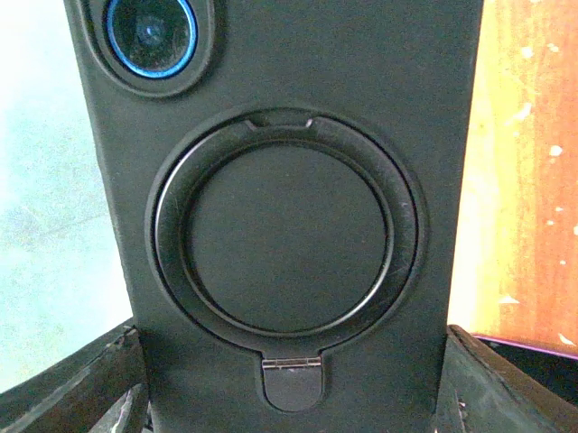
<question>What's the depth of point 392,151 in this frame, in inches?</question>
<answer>2.7 inches, roughly.</answer>
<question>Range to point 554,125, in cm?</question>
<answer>18.1 centimeters.</answer>
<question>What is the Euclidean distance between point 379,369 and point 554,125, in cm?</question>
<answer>My estimate is 17.2 centimeters.</answer>
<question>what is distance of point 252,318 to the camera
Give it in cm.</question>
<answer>Around 8.0 centimeters.</answer>
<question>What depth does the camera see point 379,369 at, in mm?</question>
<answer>About 84 millimeters from the camera.</answer>
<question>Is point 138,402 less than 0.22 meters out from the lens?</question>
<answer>yes</answer>
